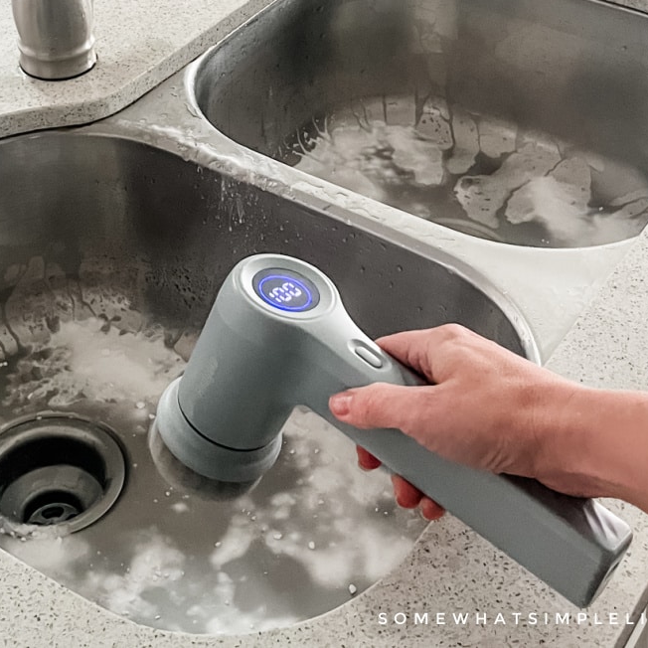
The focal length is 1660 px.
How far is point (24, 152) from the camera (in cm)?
117.6
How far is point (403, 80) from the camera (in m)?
1.46
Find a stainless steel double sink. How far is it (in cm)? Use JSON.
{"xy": [154, 223], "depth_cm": 120.9}
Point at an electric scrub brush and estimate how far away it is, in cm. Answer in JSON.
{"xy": [329, 357], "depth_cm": 87.1}
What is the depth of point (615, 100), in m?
1.35
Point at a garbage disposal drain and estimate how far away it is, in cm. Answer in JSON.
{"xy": [48, 474], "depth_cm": 117.5}
